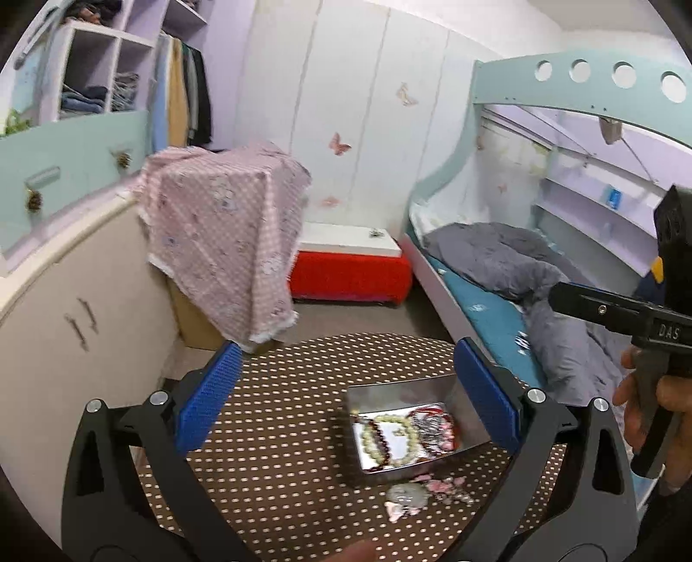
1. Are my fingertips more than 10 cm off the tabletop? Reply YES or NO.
YES
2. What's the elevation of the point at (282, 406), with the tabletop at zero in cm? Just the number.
0.0
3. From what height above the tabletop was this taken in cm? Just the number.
28.2
